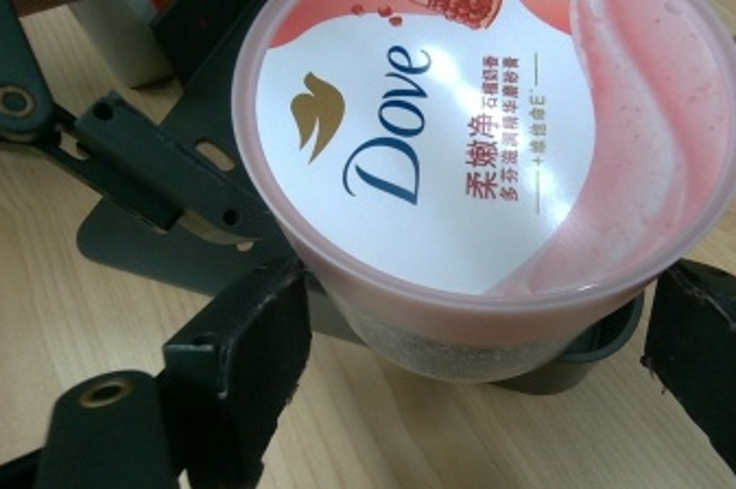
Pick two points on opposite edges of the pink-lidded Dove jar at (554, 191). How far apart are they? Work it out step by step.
Physical size ≈ 7.1 cm
Endpoints: (260, 191), (734, 191)
Size in pixels = 734 - 260 = 474 px
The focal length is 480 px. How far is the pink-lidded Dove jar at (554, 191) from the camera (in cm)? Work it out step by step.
Depth = focal length * physical size / size in pixels = 480 * 7.1 / 474 = 7.2 cm
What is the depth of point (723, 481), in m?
0.16
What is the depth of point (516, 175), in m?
0.07
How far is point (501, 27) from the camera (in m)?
0.09
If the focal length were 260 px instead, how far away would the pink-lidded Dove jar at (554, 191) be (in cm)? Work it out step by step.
Depth = focal length * physical size / size in pixels = 260 * 7.1 / 474 = 3.9 cm
